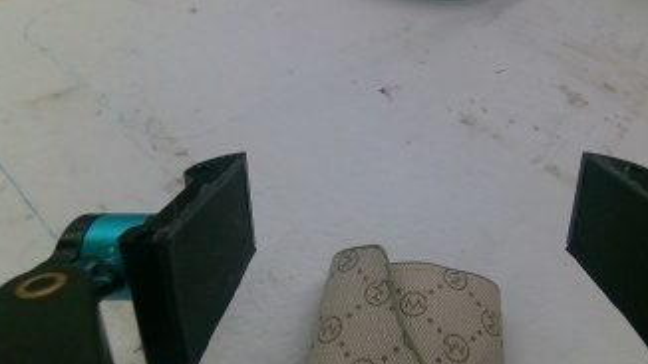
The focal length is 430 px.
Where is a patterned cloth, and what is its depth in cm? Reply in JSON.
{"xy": [404, 339], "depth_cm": 12.2}
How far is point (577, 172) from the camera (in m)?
0.220
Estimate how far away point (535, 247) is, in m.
0.186
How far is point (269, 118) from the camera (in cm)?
23.0
